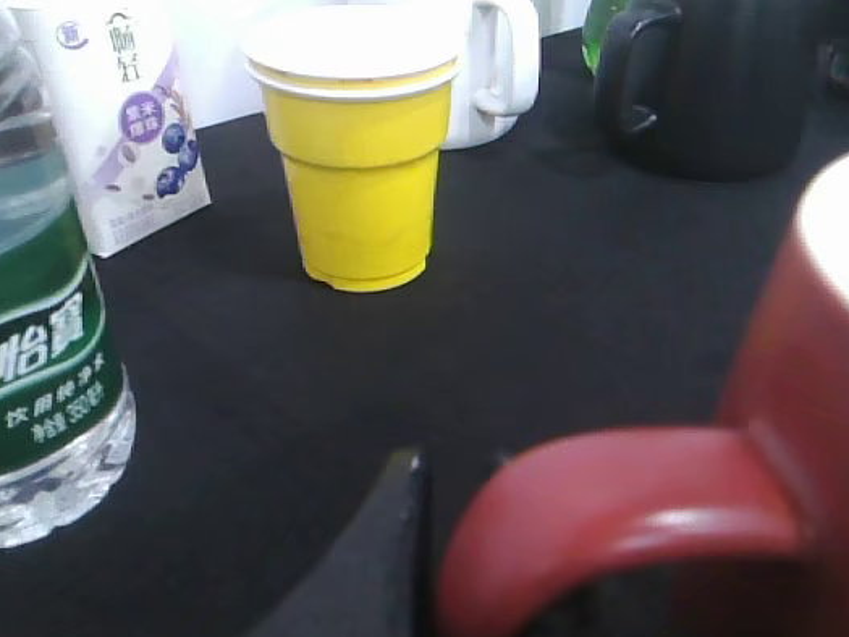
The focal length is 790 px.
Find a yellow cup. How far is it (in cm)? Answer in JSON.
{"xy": [358, 117], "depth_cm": 24.0}
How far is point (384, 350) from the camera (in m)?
0.25
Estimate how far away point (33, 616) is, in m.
0.17
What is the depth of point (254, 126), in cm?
41.2
